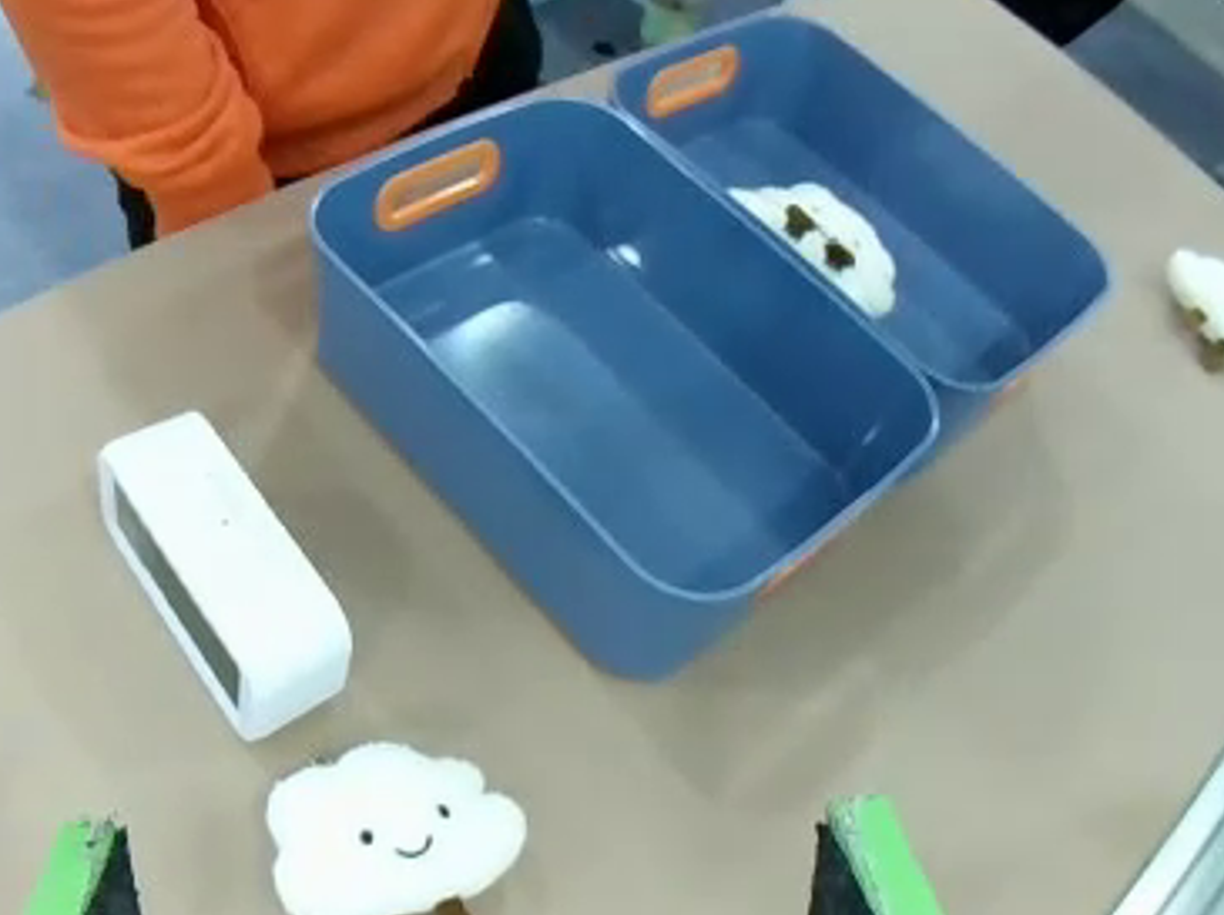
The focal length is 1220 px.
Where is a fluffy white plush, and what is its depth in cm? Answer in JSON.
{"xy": [387, 832], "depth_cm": 45.1}
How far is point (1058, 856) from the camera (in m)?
0.538
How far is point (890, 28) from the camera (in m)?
0.923
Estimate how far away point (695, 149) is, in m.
0.758
